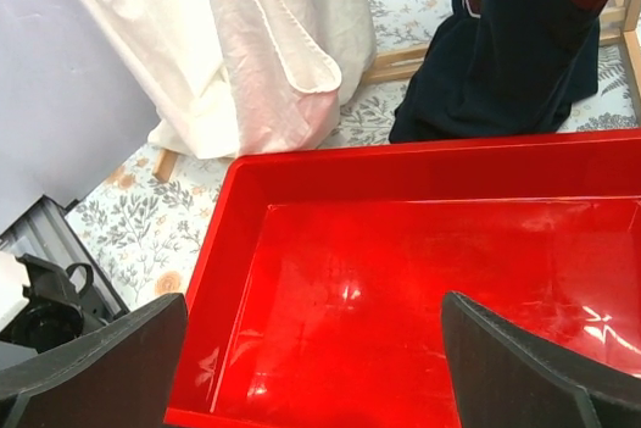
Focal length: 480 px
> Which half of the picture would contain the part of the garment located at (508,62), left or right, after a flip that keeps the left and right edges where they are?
Right
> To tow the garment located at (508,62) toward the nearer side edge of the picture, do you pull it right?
Yes
